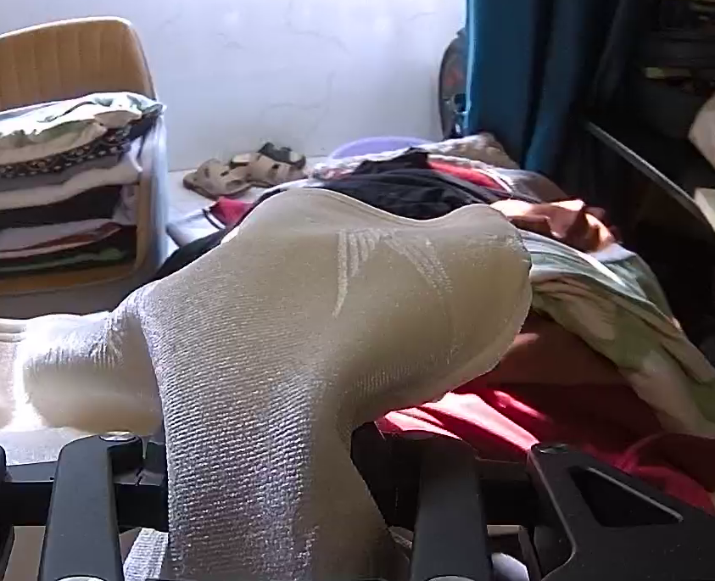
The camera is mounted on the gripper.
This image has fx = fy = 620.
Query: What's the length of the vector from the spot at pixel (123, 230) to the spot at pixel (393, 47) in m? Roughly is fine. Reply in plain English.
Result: 1.7 m
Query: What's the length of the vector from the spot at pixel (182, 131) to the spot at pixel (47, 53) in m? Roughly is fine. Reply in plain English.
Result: 1.3 m
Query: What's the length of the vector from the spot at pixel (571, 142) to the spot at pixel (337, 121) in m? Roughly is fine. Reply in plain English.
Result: 1.7 m
